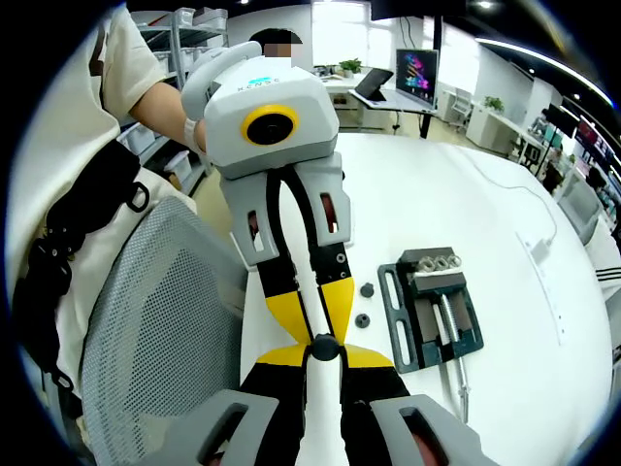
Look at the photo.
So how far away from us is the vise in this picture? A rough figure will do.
22 centimetres
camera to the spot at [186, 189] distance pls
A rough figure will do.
147 centimetres
